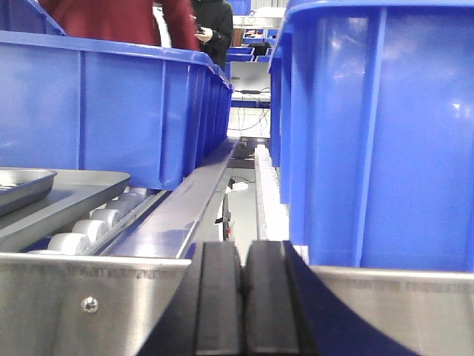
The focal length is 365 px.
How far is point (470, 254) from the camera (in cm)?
19.1
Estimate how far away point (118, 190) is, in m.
0.401
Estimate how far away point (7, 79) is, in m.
0.426
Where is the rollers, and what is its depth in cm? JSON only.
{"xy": [88, 226], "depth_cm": 31.6}
